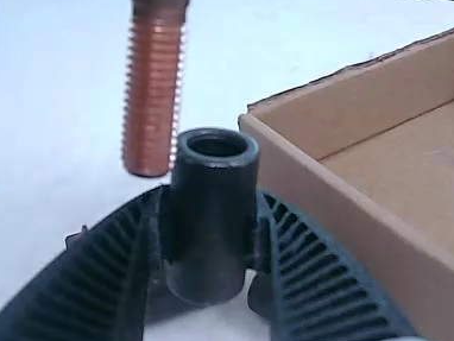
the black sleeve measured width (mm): 22
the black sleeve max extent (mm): 41
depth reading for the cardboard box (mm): 270
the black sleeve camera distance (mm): 114
